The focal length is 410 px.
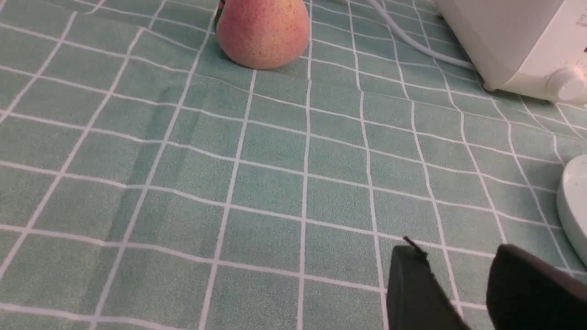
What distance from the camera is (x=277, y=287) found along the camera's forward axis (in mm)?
217

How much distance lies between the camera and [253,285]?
0.213 meters

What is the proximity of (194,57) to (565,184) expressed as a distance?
31.5cm

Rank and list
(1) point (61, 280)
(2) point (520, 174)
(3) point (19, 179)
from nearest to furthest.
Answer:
(1) point (61, 280), (3) point (19, 179), (2) point (520, 174)

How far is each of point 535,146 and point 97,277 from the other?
0.394 metres

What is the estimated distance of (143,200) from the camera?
8.83 inches

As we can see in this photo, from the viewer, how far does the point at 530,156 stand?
39.1 cm

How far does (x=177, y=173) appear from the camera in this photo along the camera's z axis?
0.244 metres

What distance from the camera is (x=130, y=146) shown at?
246 millimetres

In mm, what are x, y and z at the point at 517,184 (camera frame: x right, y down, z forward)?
(186, 11, 350)

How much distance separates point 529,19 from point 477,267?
0.236 m

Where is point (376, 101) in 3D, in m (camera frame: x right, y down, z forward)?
(0.073, -0.062, 0.377)

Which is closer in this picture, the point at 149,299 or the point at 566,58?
the point at 149,299

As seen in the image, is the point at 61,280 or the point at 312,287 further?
the point at 312,287

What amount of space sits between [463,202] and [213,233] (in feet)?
0.650

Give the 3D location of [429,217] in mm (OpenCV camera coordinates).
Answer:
(94, 33, 295)

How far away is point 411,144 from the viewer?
1.147 feet

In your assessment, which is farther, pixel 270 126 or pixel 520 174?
pixel 520 174

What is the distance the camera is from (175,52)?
322 mm

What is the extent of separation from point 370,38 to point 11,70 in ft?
1.123

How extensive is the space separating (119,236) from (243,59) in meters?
0.174

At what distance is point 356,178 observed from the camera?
0.296 m

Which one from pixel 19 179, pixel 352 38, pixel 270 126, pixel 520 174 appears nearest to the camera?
pixel 19 179
